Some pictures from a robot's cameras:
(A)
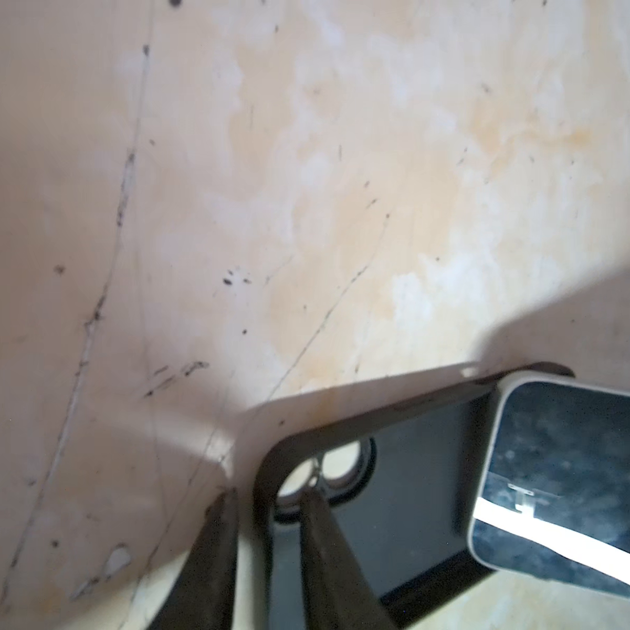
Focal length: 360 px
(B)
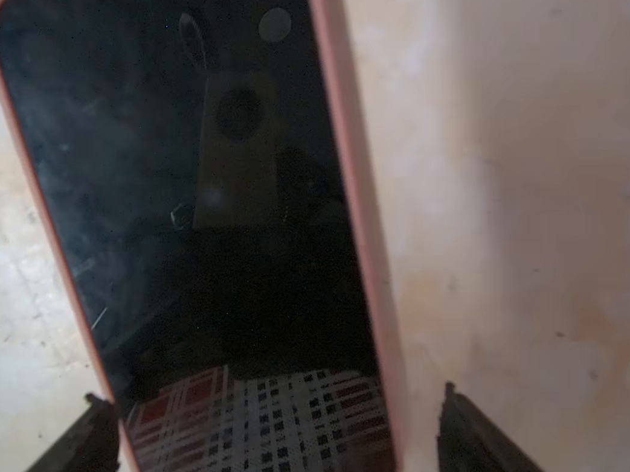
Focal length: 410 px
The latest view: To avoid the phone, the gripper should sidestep right.
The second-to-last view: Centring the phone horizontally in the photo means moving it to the left.
